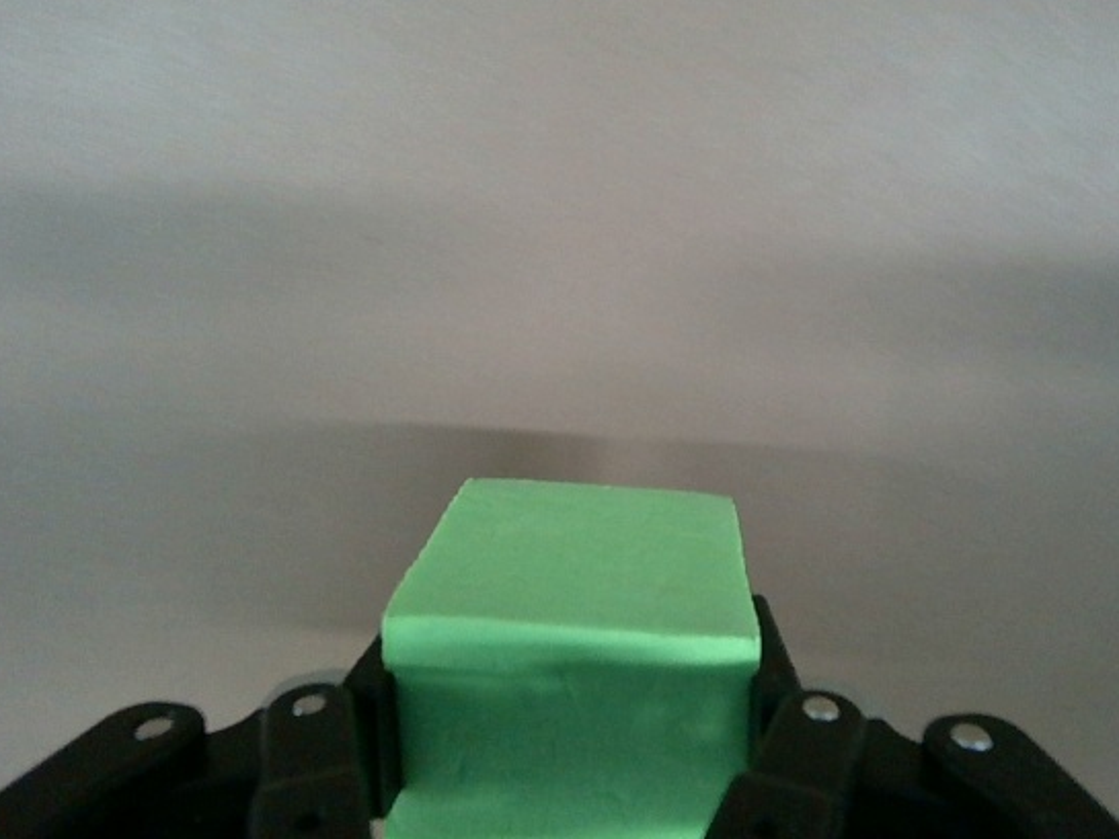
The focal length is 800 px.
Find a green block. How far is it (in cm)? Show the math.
Position in the image: (573, 628)
Edge pixels: (384, 659), (758, 659)
Span in pixels = 758 − 384 = 374 px
Actual span ≈ 5.9 cm
Depth = focal length × actual span ÷ span in pixels = 800 × 5.9 ÷ 374 = 12.6 cm
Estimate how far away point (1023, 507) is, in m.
0.25
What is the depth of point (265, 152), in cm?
22.3
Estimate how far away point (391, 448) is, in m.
0.24
